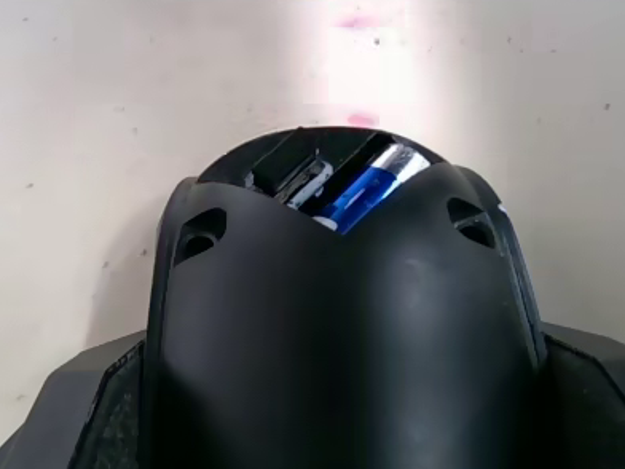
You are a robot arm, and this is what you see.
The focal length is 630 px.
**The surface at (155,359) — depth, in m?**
0.086

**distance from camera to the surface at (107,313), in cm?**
11.2

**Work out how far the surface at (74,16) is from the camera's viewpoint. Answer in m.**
0.167

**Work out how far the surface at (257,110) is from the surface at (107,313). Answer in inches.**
2.3

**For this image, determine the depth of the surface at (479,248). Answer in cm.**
9.6

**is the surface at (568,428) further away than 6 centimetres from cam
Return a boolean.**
true

